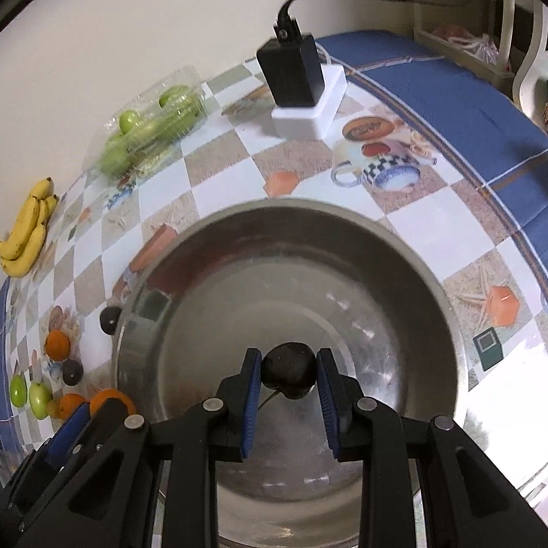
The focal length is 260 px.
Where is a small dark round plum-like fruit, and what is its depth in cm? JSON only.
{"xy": [288, 370], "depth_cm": 11.4}
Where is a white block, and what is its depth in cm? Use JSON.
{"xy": [307, 121], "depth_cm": 19.3}
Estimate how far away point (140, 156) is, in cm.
26.6
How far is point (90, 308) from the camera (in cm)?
22.9
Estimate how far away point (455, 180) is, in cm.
16.8
